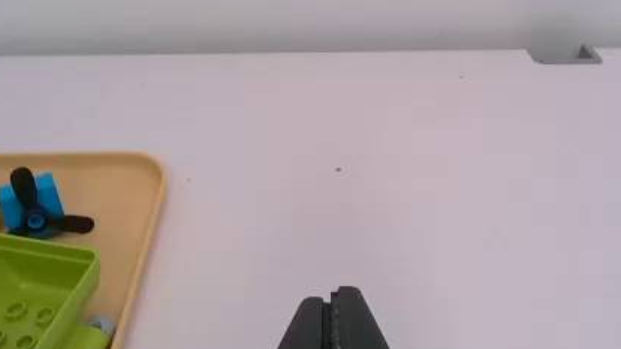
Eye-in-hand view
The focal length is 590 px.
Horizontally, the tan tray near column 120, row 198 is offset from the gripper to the left.
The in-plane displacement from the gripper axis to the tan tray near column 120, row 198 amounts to 138 mm to the left and 149 mm down.
